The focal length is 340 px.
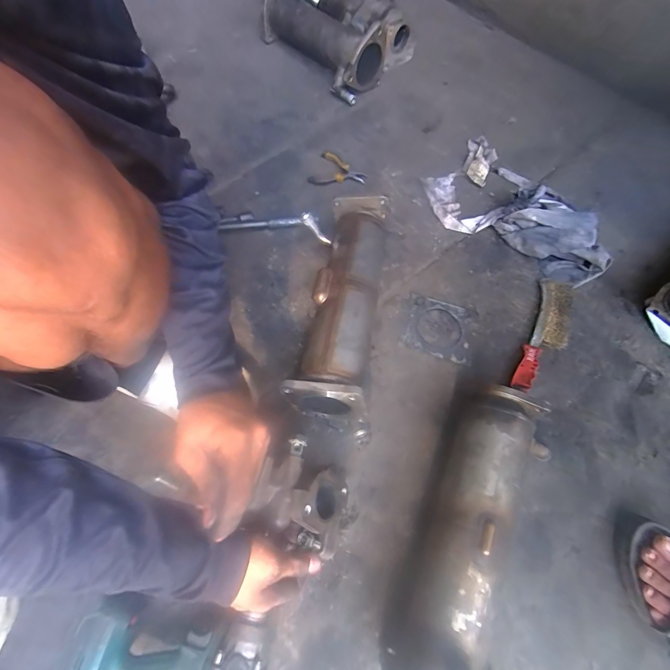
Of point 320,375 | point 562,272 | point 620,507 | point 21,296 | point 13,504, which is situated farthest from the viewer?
point 562,272

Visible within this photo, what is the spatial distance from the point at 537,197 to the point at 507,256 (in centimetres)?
10.9

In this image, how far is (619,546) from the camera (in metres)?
0.432

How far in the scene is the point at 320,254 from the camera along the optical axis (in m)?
0.620

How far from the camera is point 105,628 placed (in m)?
0.360

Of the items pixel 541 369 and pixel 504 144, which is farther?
pixel 504 144

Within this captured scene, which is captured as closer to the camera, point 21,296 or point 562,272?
point 21,296

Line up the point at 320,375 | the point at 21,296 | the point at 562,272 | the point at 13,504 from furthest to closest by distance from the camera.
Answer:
the point at 562,272, the point at 320,375, the point at 13,504, the point at 21,296

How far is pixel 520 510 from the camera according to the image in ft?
1.504

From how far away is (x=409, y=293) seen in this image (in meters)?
0.594

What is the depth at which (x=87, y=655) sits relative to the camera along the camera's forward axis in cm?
34.8

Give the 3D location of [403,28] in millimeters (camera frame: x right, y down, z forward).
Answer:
(147, -656, 729)

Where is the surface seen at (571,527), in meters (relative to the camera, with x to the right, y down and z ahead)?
(0.310, 0.253, 0.448)

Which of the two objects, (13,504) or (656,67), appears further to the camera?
(656,67)

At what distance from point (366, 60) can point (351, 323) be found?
59.9cm

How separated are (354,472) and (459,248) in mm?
433

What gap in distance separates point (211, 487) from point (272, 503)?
4.05 inches

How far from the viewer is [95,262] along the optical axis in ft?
0.524

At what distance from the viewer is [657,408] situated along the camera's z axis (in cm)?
49.9

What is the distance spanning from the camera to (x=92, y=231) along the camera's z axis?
15.4 cm

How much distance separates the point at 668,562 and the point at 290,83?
3.499ft

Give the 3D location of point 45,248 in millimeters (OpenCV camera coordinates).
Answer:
(-120, -36, 141)

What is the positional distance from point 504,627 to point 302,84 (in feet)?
3.443
